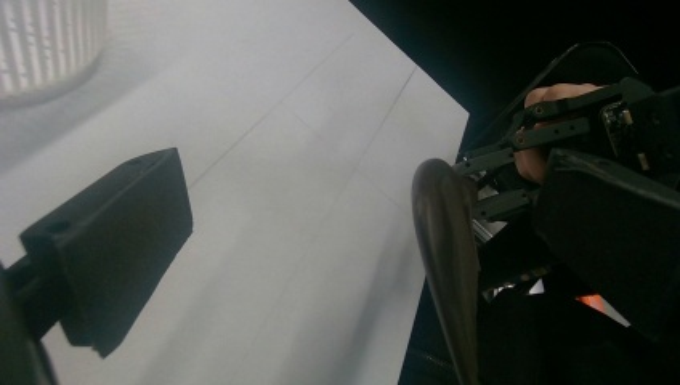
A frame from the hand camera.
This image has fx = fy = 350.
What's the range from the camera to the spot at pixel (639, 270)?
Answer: Roughly 6 centimeters from the viewpoint.
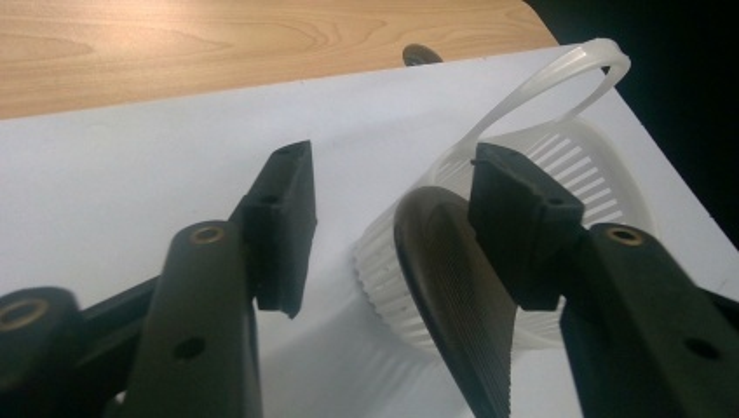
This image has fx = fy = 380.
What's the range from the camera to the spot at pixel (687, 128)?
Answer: Roughly 47 centimeters from the viewpoint.
